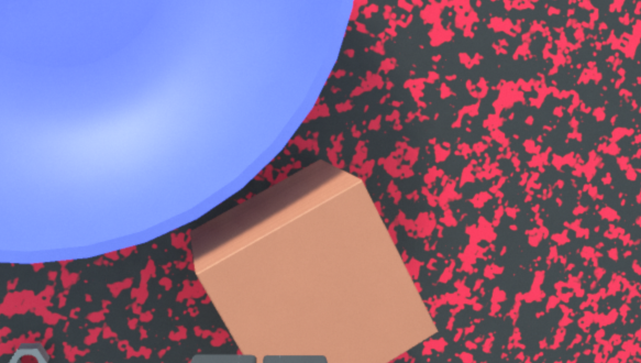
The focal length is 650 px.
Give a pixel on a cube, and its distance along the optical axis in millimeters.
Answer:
(311, 275), 169 millimeters

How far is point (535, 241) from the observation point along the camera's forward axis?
0.779ft

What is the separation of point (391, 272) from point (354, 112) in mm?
63

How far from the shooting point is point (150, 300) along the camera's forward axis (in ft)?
0.686

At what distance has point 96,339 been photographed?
0.207m

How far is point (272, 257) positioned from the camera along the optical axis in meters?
0.166

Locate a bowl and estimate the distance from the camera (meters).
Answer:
[83,63], 0.190 meters

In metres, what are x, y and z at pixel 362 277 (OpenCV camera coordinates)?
(0.011, 0.025, 0.172)

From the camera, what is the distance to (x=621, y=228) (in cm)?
24.5

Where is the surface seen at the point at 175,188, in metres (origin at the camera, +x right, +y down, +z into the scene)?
(-0.039, 0.002, 0.176)

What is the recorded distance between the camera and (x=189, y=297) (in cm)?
21.2

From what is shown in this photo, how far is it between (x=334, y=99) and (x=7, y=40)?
3.90 inches

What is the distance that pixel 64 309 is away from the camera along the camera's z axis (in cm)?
20.3

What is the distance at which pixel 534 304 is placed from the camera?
24.1 centimetres
